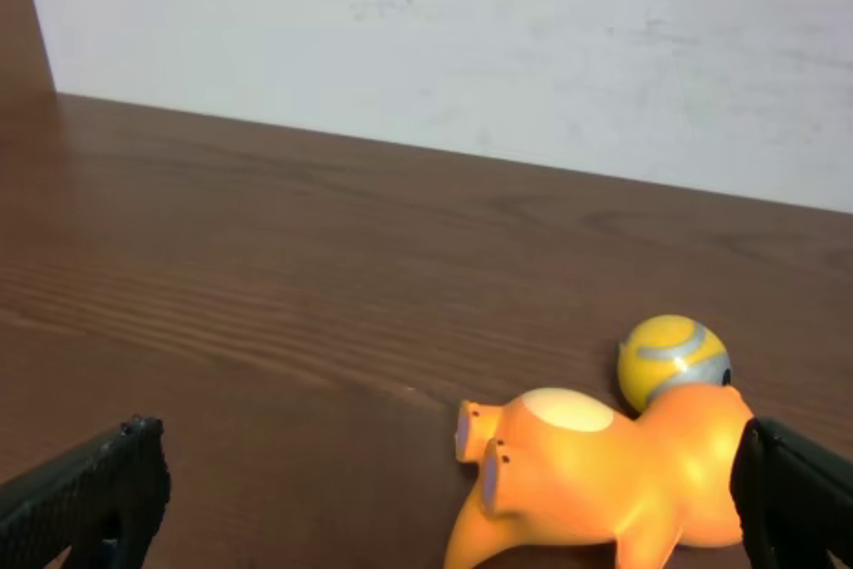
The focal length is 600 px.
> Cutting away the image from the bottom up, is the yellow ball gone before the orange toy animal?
no
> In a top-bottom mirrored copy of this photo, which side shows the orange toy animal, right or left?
right
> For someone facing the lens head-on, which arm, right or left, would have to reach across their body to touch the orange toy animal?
right
